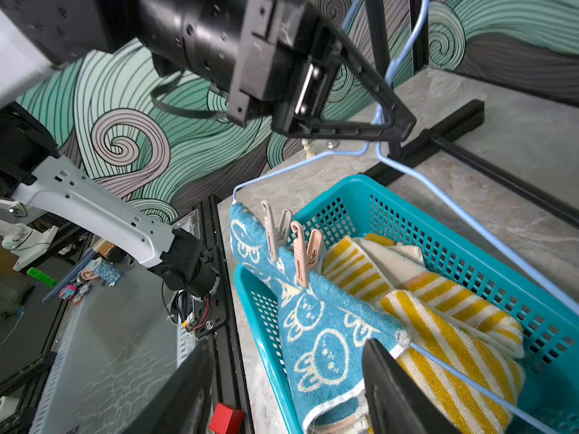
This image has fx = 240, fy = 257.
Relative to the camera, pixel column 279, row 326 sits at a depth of 0.322 metres.
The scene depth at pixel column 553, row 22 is 0.447 metres.
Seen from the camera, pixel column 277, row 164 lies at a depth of 0.774 metres.
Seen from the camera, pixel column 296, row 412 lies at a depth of 0.241 metres.
